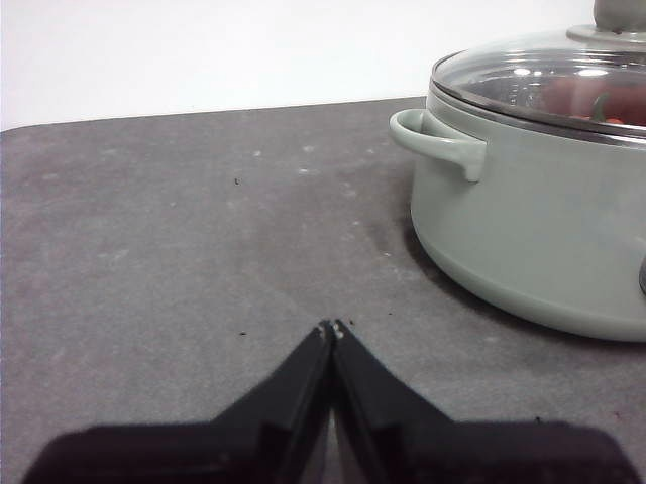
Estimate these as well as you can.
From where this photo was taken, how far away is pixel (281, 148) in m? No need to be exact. 0.59 m
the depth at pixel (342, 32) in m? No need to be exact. 0.73 m
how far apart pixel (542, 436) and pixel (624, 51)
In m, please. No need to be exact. 0.30 m
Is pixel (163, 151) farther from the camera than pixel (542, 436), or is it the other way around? pixel (163, 151)
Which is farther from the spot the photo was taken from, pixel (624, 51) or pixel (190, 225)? pixel (190, 225)
